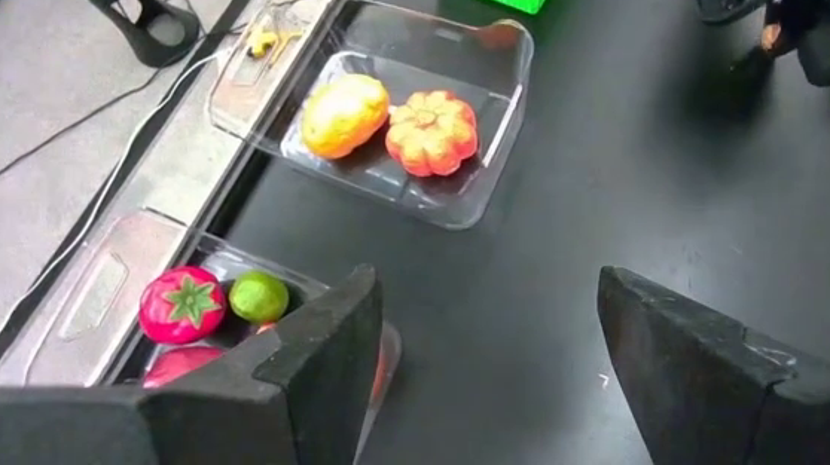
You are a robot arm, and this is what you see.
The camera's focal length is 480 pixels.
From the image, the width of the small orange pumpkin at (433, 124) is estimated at 7.9cm.
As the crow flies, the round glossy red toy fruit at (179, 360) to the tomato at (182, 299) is 5.0cm.
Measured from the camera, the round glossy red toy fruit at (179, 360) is 39.5cm away.
